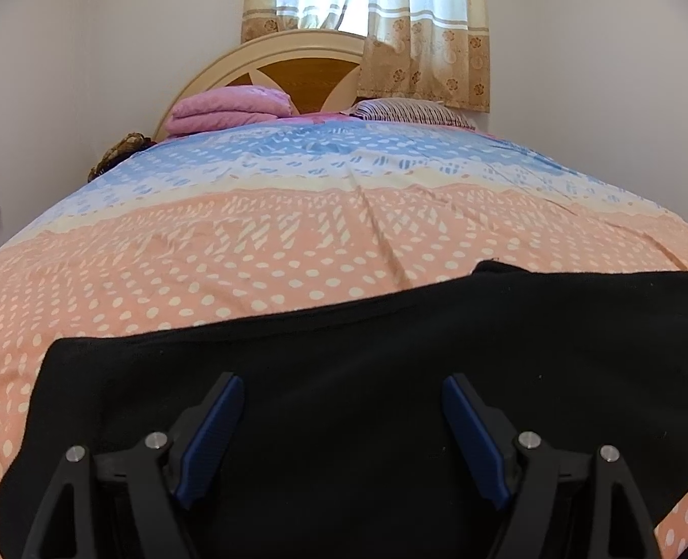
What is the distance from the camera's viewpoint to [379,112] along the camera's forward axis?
1.34 meters

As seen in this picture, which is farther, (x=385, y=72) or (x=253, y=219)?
(x=385, y=72)

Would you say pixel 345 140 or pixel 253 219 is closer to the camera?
pixel 253 219

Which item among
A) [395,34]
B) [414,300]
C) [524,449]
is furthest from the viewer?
[395,34]

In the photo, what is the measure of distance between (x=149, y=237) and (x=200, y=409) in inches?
9.87

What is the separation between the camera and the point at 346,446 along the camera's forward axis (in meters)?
0.09

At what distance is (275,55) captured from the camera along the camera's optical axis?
1.36 meters

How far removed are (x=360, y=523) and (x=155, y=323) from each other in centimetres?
15.7

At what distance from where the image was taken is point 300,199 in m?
0.34

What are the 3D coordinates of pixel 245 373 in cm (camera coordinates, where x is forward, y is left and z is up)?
(11.2, 3.8, -3.6)

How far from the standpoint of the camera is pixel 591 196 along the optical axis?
45.4cm

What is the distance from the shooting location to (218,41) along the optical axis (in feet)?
4.21

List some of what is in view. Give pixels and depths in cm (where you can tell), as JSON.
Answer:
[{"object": "wooden headboard", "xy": [300, 67], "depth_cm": 141.0}, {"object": "striped pillow", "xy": [406, 112], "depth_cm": 135.6}, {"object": "curtained window", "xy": [366, 11]}]

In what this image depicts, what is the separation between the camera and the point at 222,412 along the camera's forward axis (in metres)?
0.09

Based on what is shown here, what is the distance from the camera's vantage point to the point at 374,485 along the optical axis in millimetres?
81

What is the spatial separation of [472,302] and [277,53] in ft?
5.92

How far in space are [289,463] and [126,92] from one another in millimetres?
2190

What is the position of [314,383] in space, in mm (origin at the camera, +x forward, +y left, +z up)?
(109, 11, -38)
